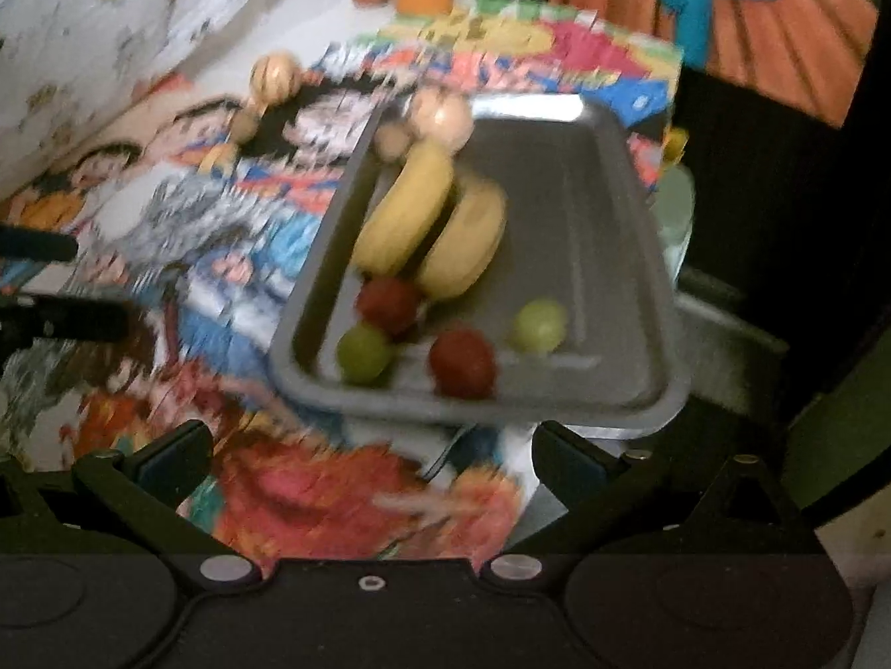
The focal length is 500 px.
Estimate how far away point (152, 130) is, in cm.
45.3
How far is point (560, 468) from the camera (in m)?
0.110
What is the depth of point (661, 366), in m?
0.206
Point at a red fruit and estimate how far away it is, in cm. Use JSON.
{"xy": [464, 368], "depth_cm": 21.1}
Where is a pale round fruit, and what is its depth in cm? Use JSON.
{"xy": [441, 113], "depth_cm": 32.5}
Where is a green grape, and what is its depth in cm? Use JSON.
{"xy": [540, 325], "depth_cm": 22.7}
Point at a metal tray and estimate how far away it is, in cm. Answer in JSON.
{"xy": [581, 236], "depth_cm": 28.3}
